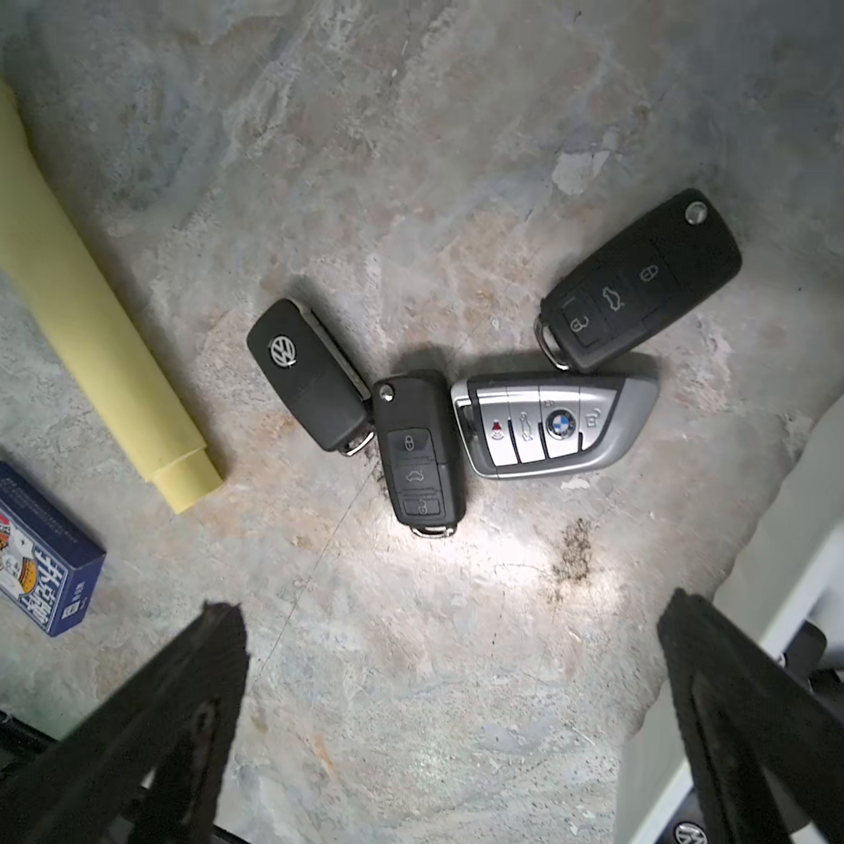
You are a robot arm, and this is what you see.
<question>Would a leftward swipe starting at the black button key located at column 419, row 451, as seen by the camera, head toward the silver key located at column 553, row 423?</question>
<answer>no</answer>
<question>Looking at a see-through print of this image from behind, is the silver key located at column 553, row 423 to the left or right of the black VW key located at column 307, row 374?</question>
<answer>left</answer>
